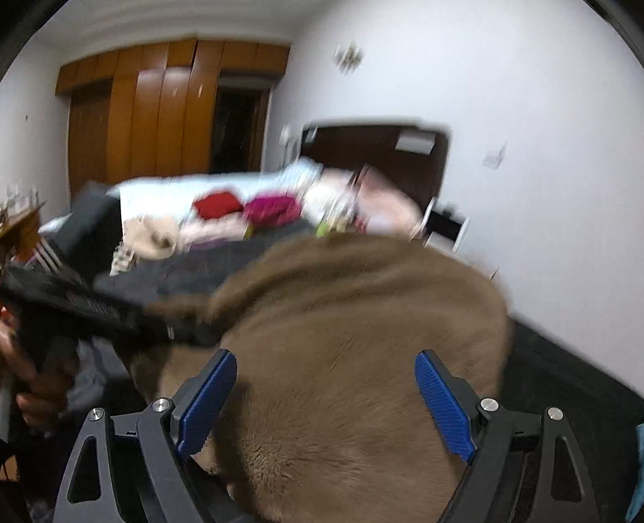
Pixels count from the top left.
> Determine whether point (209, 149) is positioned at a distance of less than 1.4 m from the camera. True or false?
False.
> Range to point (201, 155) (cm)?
Roughly 295.4 cm from the viewpoint.
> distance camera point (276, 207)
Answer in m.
Its depth is about 1.087 m.
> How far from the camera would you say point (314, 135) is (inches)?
Roughly 87.2 in.
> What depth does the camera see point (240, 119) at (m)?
It's roughly 3.601 m from the lens.
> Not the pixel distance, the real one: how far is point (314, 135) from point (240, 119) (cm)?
It's about 219.6 cm.
